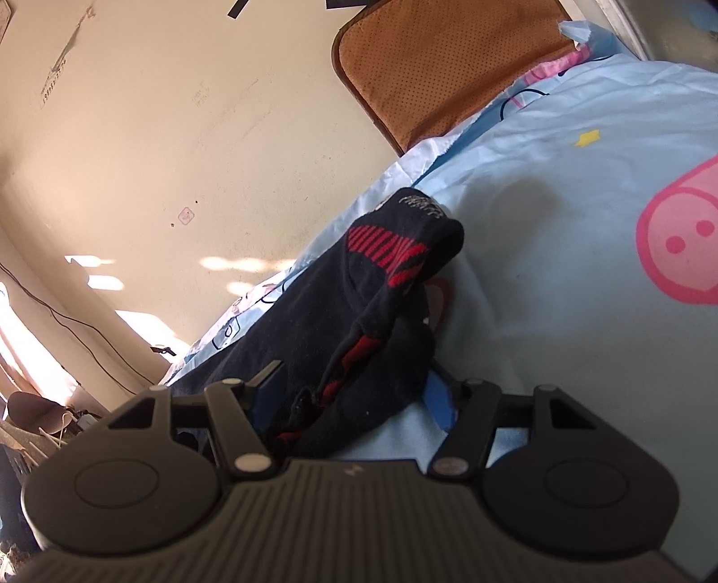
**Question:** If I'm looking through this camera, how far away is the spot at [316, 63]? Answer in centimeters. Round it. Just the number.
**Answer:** 37

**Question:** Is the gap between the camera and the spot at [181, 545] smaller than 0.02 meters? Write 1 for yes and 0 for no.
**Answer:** 0

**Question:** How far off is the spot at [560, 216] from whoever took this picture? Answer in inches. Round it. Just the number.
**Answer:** 6

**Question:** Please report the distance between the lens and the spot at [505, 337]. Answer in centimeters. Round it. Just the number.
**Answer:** 13

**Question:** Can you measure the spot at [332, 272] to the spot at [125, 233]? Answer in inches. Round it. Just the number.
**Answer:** 23

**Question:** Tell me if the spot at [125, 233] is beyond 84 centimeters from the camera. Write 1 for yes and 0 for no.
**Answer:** 0

